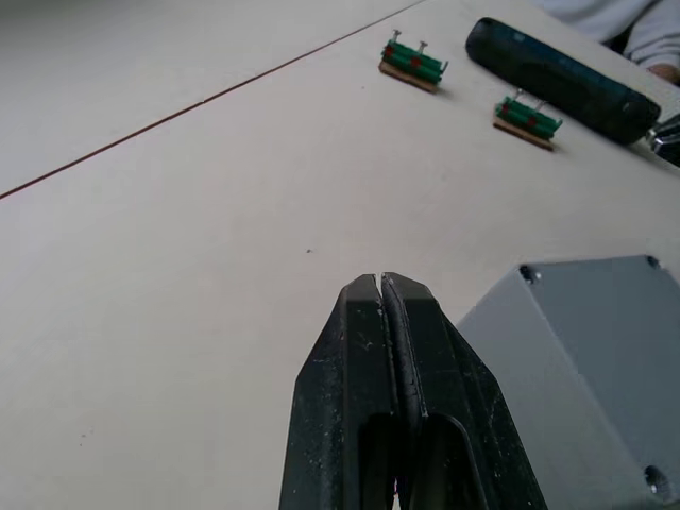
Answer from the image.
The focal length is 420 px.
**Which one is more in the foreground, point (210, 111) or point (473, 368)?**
Point (473, 368), it seems.

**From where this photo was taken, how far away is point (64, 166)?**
That's 178 mm.

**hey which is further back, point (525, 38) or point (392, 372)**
Point (525, 38) is the more distant one.

